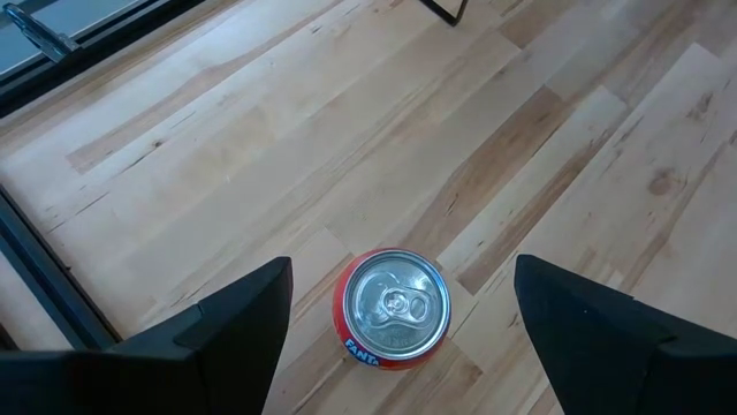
Estimate the straight-line distance from the gripper tips to the Fanta can seen at x=392, y=307.
A) 1.1 in B) 1.9 in C) 3.2 in D) 5.5 in
Answer:
C) 3.2 in
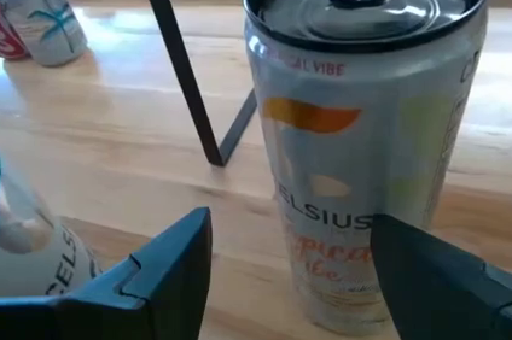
Estimate the straight-line distance from the gripper tips to the tall can seen at x=365, y=138.
A) 1.3 in B) 0.6 in
Answer:
A) 1.3 in
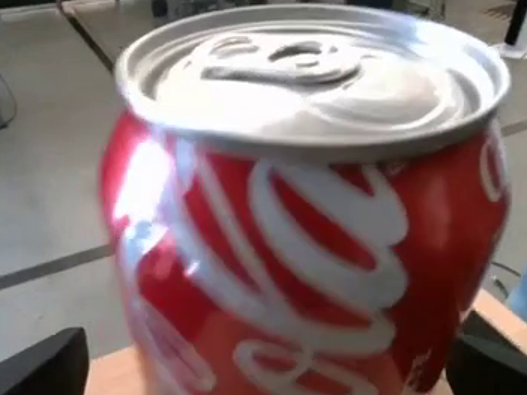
Estimate the straight-line distance from the gripper tips to the coca-cola can seen at x=307, y=269.
A) 1.7 in B) 2.5 in
Answer:
A) 1.7 in
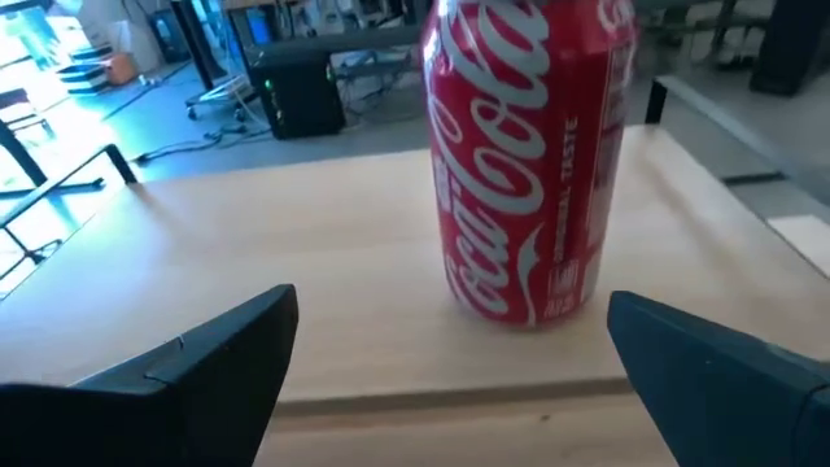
Estimate the straight-line distance from the gripper tips to the red can.
A) 1.1 in B) 1.8 in
Answer:
B) 1.8 in
